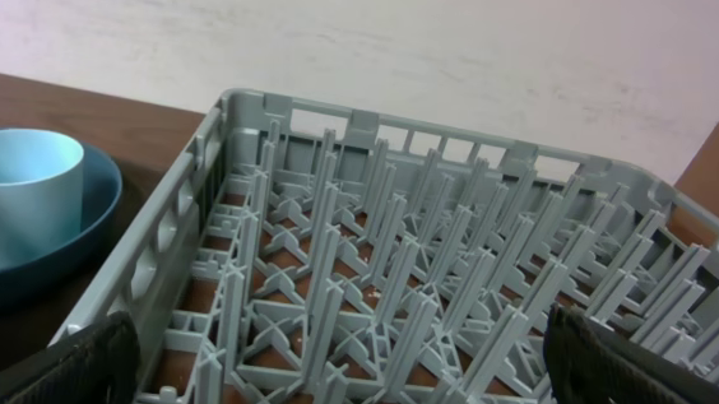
Quick sanity check: is the light blue cup closer than 8 inches to the end effector tips?
Answer:
no
Which direction and how far sideways to align the fingertips with the grey rack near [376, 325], in inches?
Answer:
1.3 to the right
What distance along the pointing axis separates the jaws from the grey rack, in inches? Just the number.
Answer:
6.5
